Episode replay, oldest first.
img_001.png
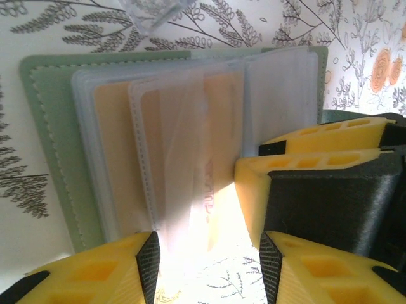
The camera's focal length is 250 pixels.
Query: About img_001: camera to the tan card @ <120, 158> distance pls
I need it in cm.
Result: 9 centimeters
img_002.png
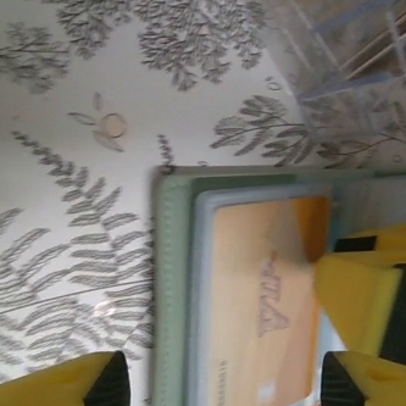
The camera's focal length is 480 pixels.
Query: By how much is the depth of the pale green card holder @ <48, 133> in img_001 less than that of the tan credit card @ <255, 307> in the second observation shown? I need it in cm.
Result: 10 centimeters
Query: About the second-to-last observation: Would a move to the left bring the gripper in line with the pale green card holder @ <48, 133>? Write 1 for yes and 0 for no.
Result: 1
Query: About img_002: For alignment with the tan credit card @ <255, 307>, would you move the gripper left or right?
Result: Right
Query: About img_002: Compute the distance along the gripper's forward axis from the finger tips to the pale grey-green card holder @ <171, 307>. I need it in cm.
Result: 6 centimeters
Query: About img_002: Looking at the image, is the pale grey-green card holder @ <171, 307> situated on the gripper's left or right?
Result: Left
